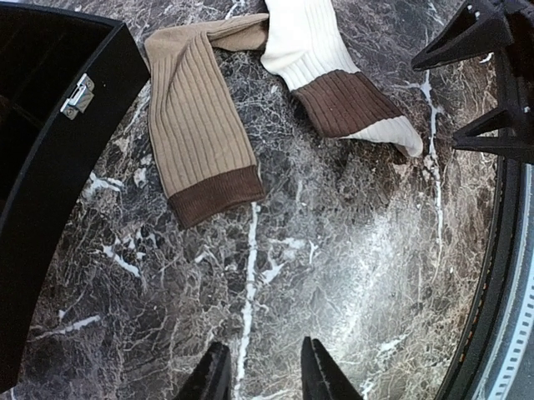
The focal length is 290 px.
If I draw an arrow from the gripper to the cream sock near column 334, row 67, does it point left or right?
[1] left
[2] right
2
Hauling the tan sock near column 201, row 125 over to the cream sock near column 334, row 67, which side of the tan sock near column 201, row 125 is the trailing side, left or right?
[1] left
[2] right
1
To close up the packing gap between the gripper and the tan sock near column 201, row 125, which direction should the tan sock near column 201, row 125 be pushed, as seen from the camera, left or right?
[1] right
[2] left
1
